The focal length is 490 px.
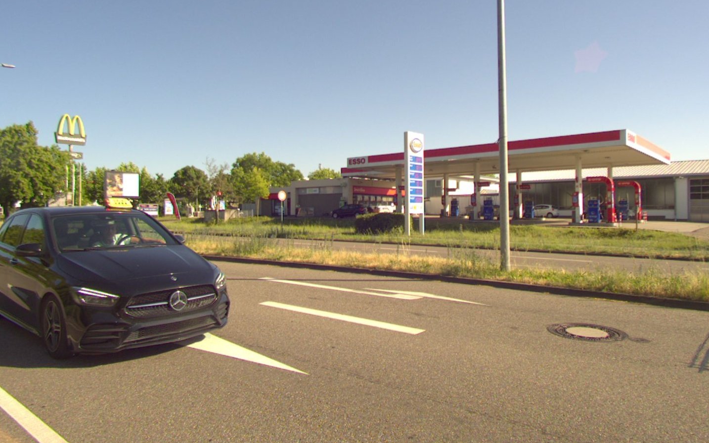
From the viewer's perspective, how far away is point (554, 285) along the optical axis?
852cm

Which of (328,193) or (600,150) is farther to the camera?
(328,193)

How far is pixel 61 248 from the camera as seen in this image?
252 inches

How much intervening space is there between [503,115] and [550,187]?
2003 inches

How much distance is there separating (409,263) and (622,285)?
13.5ft

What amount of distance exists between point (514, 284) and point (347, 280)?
319 cm

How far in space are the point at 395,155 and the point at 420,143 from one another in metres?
10.4

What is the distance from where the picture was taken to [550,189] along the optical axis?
185 feet

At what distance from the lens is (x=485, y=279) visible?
9.21 meters

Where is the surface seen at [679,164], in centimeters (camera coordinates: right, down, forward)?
(3604, -620, 5489)

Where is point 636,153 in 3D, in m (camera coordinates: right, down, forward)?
(20.32, -4.79, 35.65)

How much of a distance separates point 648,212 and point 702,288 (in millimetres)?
49484

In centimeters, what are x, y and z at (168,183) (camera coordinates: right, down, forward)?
(-2637, -530, 6964)

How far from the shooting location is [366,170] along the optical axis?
4688 cm

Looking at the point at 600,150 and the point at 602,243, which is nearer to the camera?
the point at 602,243

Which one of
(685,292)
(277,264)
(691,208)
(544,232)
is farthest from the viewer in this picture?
(691,208)

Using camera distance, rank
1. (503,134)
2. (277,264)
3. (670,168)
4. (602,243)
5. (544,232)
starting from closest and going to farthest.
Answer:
1. (503,134)
2. (277,264)
3. (602,243)
4. (544,232)
5. (670,168)

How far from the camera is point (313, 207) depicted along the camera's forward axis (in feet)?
191

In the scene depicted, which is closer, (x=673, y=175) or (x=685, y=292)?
(x=685, y=292)

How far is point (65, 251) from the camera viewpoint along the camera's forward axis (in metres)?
6.49

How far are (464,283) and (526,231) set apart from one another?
23.7m

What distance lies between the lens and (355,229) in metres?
39.7

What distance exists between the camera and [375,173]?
5162cm
